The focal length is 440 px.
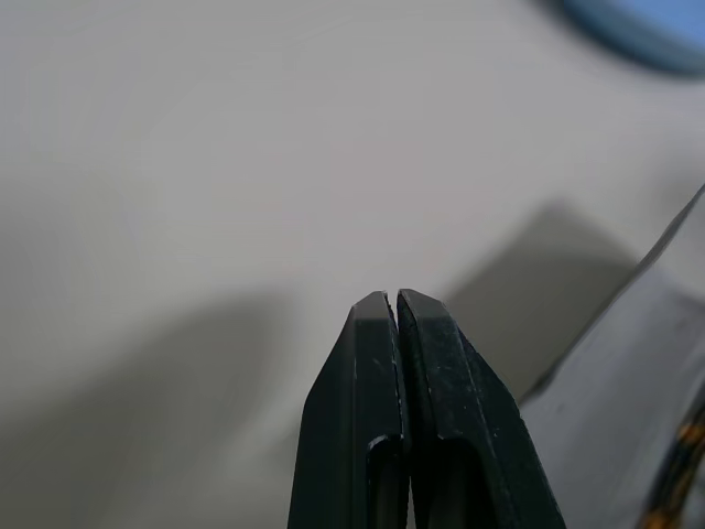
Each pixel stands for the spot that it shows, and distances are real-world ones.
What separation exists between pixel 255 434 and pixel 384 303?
0.061m

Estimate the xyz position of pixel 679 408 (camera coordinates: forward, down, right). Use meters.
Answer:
(0.155, 0.051, 0.118)

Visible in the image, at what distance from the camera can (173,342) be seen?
0.125 m

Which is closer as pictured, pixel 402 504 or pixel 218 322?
pixel 402 504

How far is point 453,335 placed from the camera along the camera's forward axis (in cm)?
7.4

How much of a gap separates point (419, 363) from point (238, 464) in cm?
7.1

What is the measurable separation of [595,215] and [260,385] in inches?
6.43

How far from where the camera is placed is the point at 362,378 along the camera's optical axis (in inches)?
2.57

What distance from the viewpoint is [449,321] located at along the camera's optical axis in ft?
0.255

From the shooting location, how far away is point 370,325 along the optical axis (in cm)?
7.6

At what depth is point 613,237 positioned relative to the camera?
19.0 centimetres

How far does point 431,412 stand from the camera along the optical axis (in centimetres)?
6.0

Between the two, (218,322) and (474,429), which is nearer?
(474,429)

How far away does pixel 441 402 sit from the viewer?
0.200ft

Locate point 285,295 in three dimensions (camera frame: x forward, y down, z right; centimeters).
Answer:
(14.0, 0.9, -2.2)

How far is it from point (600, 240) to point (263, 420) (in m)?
0.158

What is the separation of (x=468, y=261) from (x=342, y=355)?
105 millimetres

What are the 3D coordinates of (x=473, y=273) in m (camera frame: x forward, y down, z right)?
(0.163, 0.003, 0.045)

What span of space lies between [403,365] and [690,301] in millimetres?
173

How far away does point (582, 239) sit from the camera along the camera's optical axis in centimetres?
18.5
